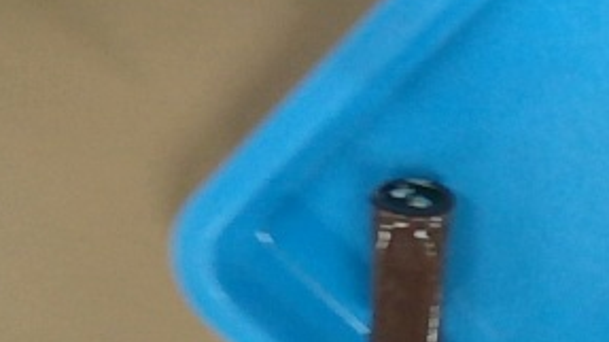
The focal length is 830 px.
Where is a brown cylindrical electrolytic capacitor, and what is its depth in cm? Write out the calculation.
Position in the image: (412, 266)
Opposite edges: (373, 272), (443, 273)
Size in pixels = sqrt((443 - 373)**2 + (273 - 272)**2) = 70 px
Real size ~ 2.4 cm
Depth = focal length * real size / size in pixels = 830 * 2.4 / 70 = 28.5 cm
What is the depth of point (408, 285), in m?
0.28
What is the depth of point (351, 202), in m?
0.30
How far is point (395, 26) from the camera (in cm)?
24.6
